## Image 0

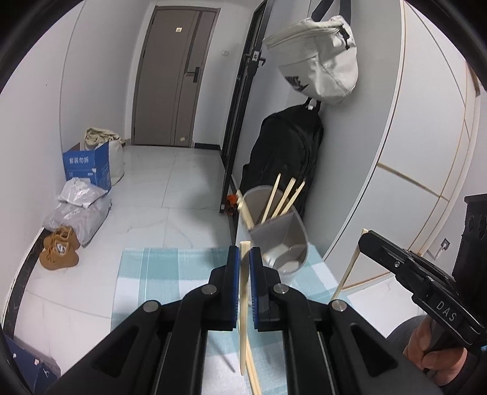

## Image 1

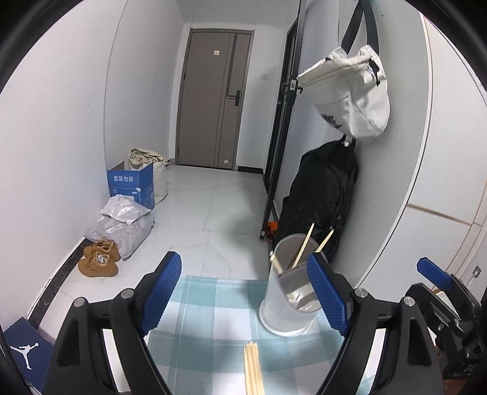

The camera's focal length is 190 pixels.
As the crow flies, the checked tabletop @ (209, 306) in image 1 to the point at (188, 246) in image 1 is eighty-one centimetres.
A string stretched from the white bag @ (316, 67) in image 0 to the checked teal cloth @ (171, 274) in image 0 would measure fifty-three centimetres.
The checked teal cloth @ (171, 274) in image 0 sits thirty-two centimetres from the camera.
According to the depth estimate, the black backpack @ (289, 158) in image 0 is forty-six centimetres from the camera.
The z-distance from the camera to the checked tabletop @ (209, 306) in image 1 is thirty-five centimetres.
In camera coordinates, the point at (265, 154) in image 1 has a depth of two hundred forty-three centimetres.
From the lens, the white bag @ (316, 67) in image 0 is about thirty-one centimetres away.
